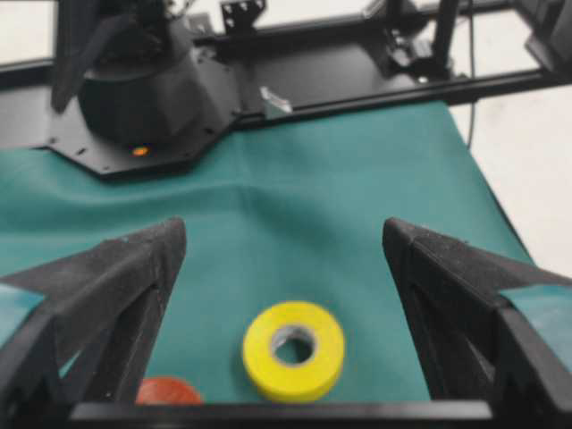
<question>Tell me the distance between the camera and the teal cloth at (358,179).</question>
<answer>21.9 inches</answer>
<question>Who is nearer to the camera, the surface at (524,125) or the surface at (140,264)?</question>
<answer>The surface at (140,264)</answer>
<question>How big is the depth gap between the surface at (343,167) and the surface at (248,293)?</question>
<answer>3.6 inches</answer>
